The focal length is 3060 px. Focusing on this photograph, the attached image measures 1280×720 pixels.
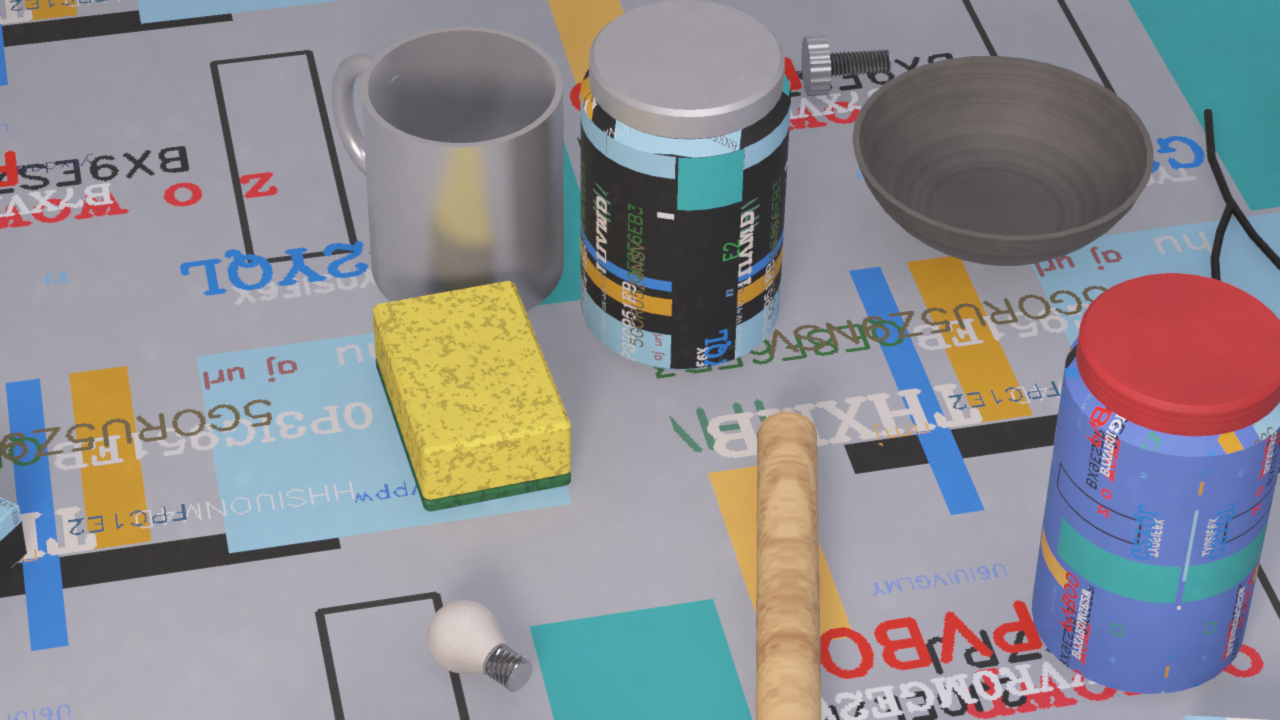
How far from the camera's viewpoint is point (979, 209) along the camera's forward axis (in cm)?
140.6

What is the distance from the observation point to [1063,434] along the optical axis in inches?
44.75

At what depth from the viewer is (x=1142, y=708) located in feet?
3.882

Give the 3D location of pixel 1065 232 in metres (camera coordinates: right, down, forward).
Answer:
(0.186, -0.056, 1.333)

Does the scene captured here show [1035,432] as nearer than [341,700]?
No

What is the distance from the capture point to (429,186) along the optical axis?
1297 millimetres

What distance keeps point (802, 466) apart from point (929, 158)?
0.235 m

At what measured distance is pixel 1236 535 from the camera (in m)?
1.133

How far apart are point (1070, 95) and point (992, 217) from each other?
7.3 cm

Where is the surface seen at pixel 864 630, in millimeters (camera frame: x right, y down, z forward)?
(89, 107, 1212)

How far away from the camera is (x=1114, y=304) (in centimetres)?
112.8

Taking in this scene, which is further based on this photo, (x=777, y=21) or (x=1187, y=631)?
(x=777, y=21)

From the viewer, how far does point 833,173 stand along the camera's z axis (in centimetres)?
143.1

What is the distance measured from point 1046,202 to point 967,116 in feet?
0.192

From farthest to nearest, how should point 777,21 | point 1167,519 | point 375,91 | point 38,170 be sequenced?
1. point 777,21
2. point 38,170
3. point 375,91
4. point 1167,519

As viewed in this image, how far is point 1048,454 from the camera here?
1289 millimetres

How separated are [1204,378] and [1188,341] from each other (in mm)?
20
